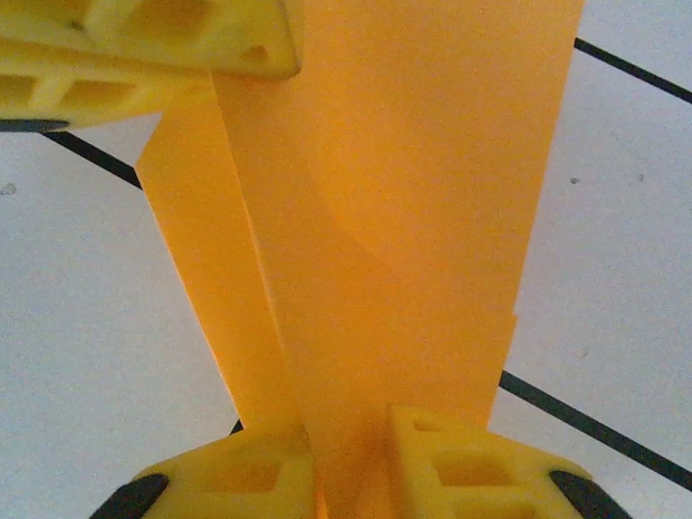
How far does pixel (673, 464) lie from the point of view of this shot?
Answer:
10.0 centimetres
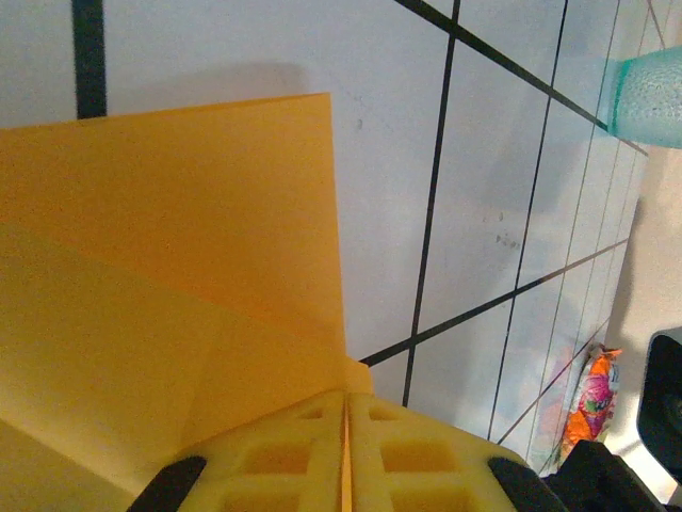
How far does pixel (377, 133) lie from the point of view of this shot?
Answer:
10.9 centimetres
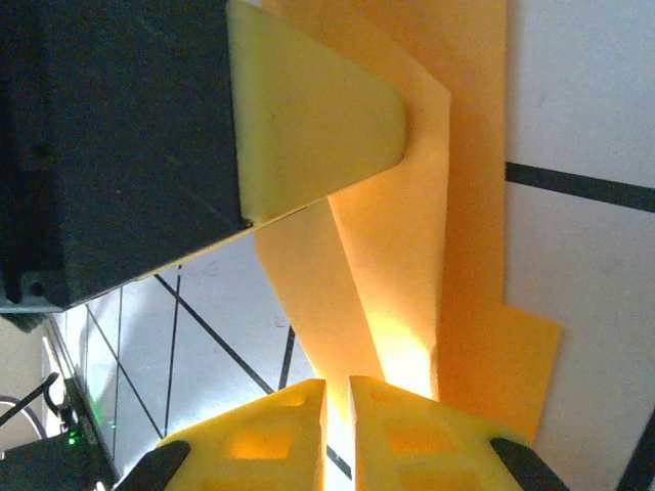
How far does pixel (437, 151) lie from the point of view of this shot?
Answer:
9.4 centimetres
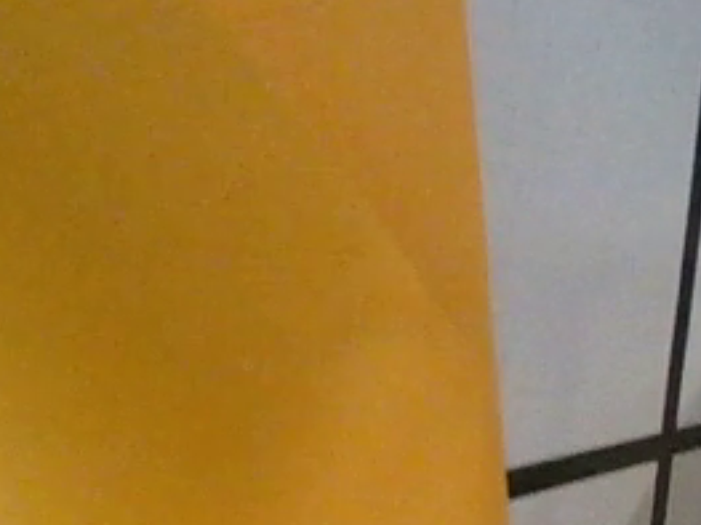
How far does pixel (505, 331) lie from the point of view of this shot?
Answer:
11.6 centimetres
